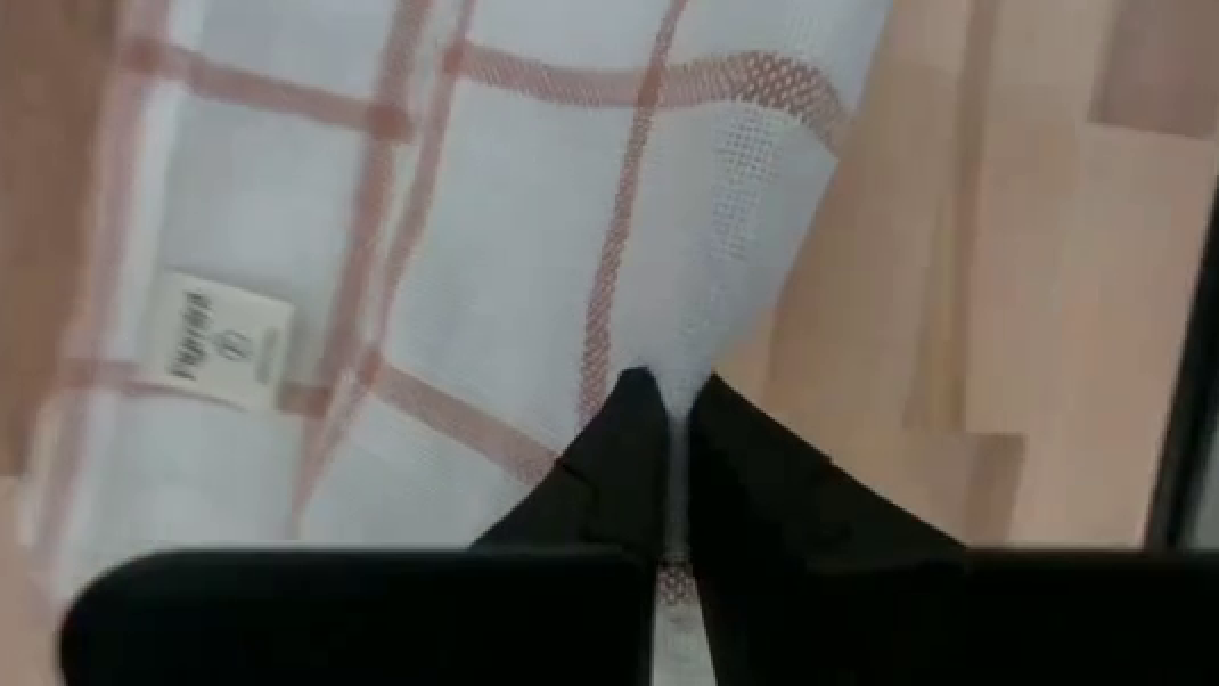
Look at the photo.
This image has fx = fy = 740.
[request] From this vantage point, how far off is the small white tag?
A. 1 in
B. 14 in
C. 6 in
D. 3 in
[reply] C. 6 in
